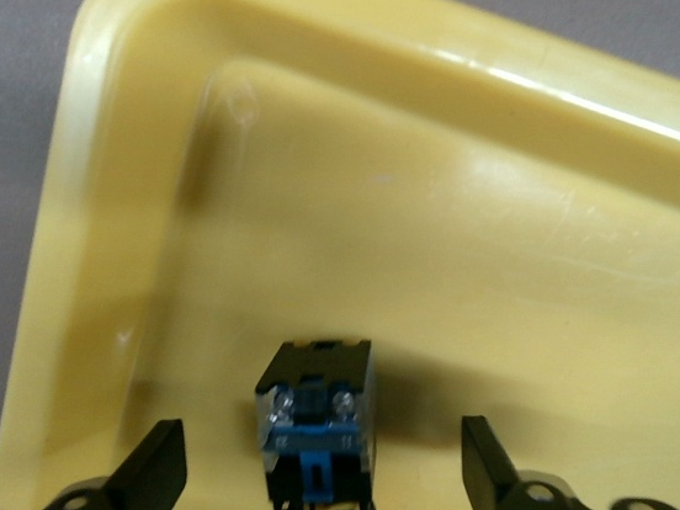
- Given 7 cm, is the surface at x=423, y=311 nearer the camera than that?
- no
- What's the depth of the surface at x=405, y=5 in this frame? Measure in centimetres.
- 10.6 cm
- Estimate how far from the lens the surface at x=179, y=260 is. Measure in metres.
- 0.156 m
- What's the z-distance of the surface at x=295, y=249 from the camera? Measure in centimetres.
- 15.1 cm
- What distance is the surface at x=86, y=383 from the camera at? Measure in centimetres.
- 15.1 cm
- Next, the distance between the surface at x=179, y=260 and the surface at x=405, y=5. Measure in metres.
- 0.102 m
